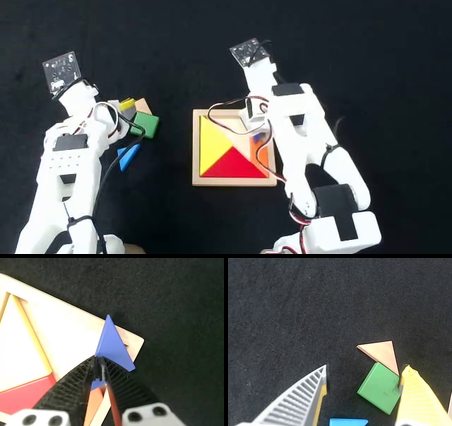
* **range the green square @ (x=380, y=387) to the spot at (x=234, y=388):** 128 millimeters.
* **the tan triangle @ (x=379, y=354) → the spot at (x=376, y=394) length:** 39 millimeters.
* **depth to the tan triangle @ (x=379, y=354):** 178 millimeters.
